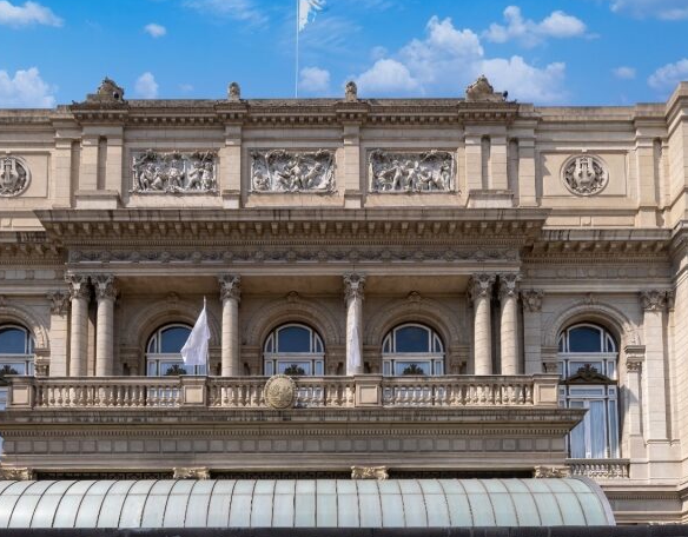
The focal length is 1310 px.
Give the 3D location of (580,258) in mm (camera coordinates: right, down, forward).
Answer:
(7978, -324, 44629)

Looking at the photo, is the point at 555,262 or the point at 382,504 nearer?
the point at 382,504

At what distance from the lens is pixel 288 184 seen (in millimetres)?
45015

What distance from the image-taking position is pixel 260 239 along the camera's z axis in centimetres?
4314

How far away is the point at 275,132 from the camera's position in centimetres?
4526

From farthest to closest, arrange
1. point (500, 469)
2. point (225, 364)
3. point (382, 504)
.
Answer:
point (225, 364) → point (500, 469) → point (382, 504)

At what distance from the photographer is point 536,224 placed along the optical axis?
42770 mm

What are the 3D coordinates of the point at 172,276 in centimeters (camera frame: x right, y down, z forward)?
(-565, 25, 4286)

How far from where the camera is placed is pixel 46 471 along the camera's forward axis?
113 feet

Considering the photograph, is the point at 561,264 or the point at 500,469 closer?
the point at 500,469

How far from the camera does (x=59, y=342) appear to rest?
4353cm

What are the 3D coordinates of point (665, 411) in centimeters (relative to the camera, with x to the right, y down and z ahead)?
(1068, 478, 4376)

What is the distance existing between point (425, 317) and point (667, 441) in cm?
898

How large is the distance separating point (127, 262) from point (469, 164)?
39.4 ft

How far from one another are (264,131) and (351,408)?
536 inches

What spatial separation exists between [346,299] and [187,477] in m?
11.2

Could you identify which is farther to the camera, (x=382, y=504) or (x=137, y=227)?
(x=137, y=227)

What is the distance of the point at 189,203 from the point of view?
4458 cm

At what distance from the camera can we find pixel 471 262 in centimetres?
4318

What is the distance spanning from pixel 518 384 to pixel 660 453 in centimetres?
1014

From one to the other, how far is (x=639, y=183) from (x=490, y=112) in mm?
5728

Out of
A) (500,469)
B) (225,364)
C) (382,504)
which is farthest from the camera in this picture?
(225,364)

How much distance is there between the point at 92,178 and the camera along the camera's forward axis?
145ft
